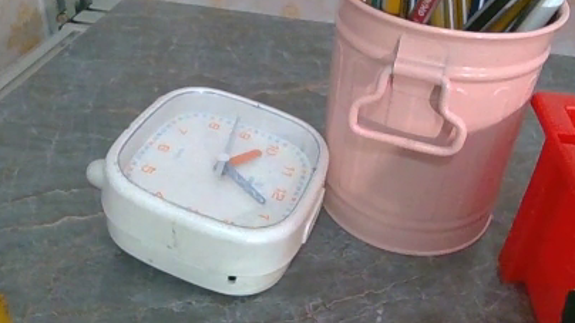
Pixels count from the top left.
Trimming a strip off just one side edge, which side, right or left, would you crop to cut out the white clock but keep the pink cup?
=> Left.
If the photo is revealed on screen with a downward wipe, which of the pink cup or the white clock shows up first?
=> The pink cup.
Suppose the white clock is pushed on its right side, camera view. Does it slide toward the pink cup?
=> No.
